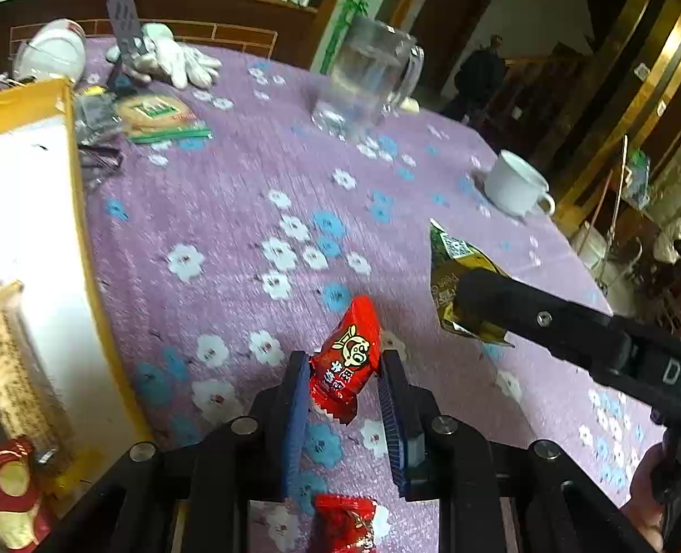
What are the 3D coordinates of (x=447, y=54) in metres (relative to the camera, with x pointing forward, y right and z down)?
(3.889, 1.491, -3.104)

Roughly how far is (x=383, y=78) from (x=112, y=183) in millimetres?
306

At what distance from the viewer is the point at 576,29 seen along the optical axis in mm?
3127

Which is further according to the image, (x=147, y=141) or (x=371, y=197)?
(x=371, y=197)

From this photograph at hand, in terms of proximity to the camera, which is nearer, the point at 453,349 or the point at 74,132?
the point at 74,132

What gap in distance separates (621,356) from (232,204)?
243 mm

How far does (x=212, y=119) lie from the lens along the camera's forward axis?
1.026 ft

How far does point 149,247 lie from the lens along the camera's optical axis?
18.7 centimetres

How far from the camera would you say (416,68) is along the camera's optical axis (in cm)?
37.7

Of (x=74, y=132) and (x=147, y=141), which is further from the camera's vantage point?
(x=147, y=141)

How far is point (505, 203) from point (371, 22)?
0.951 ft

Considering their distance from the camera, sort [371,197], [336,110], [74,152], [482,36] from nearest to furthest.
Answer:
1. [74,152]
2. [371,197]
3. [336,110]
4. [482,36]

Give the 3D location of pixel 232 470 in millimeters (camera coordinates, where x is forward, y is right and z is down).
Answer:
(64, -24, 43)

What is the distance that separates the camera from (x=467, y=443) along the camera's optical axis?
71 mm

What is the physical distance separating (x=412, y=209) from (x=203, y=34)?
95.0cm

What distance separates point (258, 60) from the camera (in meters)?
0.46

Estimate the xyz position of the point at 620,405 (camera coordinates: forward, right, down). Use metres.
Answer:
(0.261, 0.306, 0.143)

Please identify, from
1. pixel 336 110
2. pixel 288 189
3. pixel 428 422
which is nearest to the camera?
pixel 428 422

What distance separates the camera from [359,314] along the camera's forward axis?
0.12 m

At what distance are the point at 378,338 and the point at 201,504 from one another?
0.265 ft

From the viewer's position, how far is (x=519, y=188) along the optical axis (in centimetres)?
40.1

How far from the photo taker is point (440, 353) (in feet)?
0.73

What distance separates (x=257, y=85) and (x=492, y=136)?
3.28 m
